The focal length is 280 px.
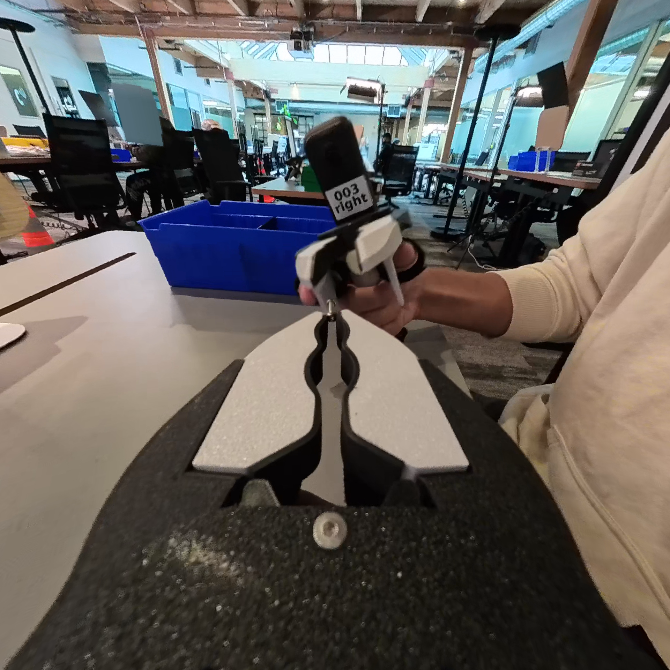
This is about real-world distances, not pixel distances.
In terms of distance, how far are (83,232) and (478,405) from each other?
3.69 metres

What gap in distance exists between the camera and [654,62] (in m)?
3.50

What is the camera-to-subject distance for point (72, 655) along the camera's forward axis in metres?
0.04

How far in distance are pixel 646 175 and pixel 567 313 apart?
15.7 centimetres

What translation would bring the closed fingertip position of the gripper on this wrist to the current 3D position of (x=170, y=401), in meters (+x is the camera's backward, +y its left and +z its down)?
(-0.117, 0.151, 0.071)

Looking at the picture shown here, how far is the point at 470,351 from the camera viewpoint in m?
1.62

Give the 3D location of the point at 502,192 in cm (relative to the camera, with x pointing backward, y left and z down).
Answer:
(-291.0, -173.2, -147.9)

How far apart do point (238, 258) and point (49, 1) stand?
876.8cm

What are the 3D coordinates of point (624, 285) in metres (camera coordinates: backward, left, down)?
(-0.292, -0.301, -0.051)

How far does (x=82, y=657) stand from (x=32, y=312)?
51.0cm

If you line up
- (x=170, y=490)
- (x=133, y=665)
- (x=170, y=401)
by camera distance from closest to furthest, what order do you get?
(x=133, y=665), (x=170, y=490), (x=170, y=401)

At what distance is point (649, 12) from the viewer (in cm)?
318.1

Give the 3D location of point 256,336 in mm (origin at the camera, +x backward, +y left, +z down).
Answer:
(-353, 98, 2)

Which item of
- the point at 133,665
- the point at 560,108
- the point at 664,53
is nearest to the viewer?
the point at 133,665

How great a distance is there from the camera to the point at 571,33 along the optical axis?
3.78 metres

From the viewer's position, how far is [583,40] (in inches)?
109.22

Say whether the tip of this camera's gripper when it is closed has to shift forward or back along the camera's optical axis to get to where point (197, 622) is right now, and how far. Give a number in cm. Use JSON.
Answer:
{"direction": "back", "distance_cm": 10.4}

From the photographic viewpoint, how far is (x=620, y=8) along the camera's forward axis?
3441 millimetres

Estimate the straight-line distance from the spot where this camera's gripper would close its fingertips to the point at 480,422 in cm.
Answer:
8.6

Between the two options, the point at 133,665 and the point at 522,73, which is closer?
the point at 133,665

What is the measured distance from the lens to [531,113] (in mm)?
3985

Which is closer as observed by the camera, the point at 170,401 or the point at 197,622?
the point at 197,622

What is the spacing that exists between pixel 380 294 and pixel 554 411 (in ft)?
0.91

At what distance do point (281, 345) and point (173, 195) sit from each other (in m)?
4.15

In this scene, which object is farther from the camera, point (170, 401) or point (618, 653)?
point (170, 401)

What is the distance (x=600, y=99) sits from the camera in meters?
3.93

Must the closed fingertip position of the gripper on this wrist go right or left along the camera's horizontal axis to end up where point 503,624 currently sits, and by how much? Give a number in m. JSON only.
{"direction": "right", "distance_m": 0.025}
